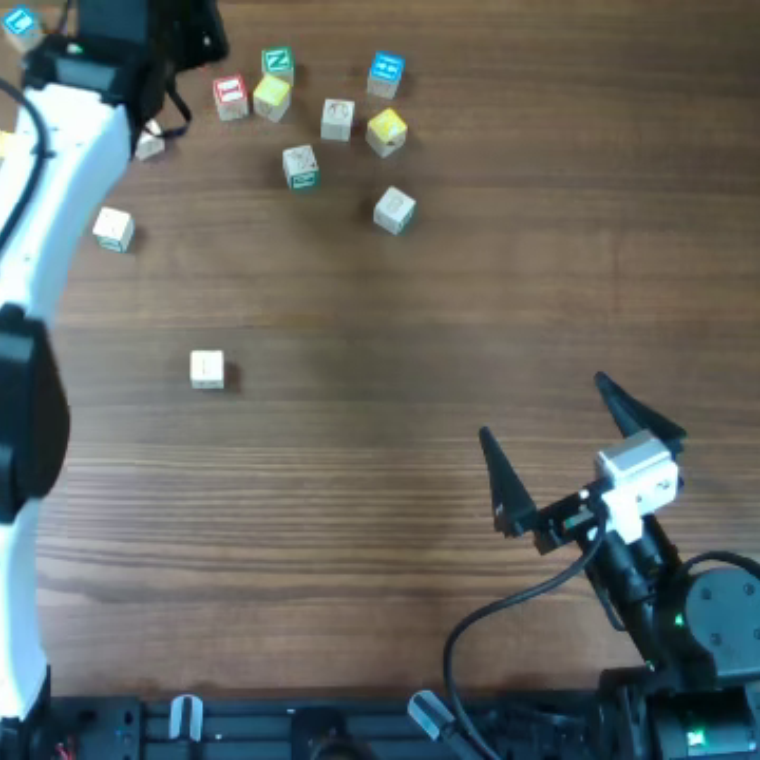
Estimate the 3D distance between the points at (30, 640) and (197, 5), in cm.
50.3
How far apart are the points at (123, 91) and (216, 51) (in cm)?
19.5
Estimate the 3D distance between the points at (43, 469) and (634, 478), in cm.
43.5
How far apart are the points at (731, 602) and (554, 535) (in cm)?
12.1
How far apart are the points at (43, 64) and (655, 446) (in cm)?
49.9
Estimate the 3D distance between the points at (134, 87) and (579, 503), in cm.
41.3
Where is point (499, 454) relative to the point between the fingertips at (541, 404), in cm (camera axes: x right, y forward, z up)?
-3.8, -2.4, -3.6
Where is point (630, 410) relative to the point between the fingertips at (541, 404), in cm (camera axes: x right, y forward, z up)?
5.7, -2.6, -0.4
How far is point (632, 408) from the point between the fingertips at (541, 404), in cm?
6.5
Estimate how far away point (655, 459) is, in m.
0.706
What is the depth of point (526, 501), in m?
0.678
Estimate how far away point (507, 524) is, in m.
0.686
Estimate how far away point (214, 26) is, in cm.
77.4
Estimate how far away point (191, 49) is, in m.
0.785
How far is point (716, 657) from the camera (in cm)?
57.3
